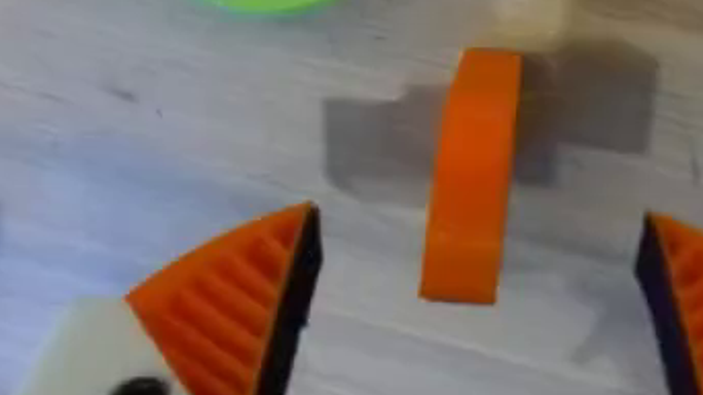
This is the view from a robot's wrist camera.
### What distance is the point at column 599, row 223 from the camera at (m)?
The camera sees the point at column 599, row 223 at a depth of 0.264 m.

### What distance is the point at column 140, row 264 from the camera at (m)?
The camera sees the point at column 140, row 264 at a depth of 0.319 m.

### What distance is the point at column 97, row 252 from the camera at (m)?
The camera sees the point at column 97, row 252 at a depth of 0.321 m.

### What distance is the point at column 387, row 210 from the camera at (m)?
The camera sees the point at column 387, row 210 at a depth of 0.282 m.

